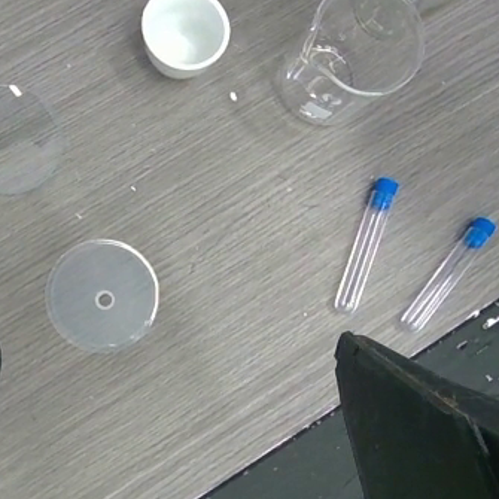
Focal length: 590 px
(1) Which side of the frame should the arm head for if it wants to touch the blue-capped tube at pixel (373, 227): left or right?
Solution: Right
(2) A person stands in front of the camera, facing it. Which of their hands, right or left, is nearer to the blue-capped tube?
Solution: Left
